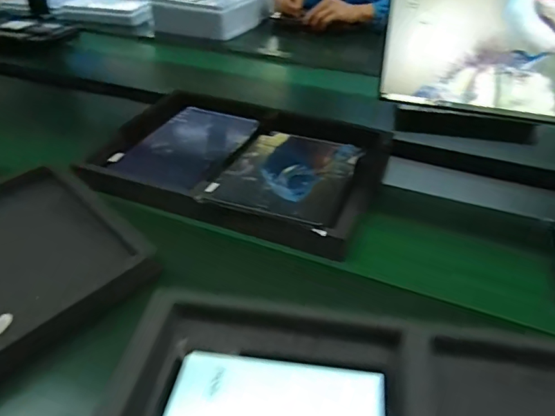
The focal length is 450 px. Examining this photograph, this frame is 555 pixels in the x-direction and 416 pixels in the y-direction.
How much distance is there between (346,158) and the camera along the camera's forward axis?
0.70 meters

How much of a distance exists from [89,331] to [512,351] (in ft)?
1.34

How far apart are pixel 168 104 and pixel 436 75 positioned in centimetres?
47.9

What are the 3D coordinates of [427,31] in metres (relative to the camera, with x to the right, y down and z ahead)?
(0.210, -0.247, 0.630)

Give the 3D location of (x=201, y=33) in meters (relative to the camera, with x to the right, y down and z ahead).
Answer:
(-0.210, -0.482, 1.241)

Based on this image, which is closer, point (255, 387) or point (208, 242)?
point (255, 387)

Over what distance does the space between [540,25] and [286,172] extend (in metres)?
0.38

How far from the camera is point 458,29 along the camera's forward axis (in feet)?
2.01

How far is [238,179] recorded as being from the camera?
2.051 feet

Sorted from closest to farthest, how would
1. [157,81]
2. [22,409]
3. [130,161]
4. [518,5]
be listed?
[22,409], [518,5], [130,161], [157,81]

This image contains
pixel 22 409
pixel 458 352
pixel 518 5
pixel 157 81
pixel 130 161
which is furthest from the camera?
pixel 157 81

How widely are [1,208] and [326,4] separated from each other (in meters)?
0.98

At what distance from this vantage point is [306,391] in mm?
331

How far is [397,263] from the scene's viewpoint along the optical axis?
0.61m

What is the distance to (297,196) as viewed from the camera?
599 mm

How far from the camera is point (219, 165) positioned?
0.69 meters

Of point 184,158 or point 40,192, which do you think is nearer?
point 40,192

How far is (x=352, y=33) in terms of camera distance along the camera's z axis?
123.7cm

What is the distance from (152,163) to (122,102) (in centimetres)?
72.6

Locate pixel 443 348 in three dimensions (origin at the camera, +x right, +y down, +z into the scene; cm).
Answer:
(12.4, 10.5, 33.6)

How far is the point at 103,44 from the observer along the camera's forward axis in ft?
4.12

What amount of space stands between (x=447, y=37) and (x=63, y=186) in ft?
1.86

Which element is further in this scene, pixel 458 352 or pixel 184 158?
pixel 184 158
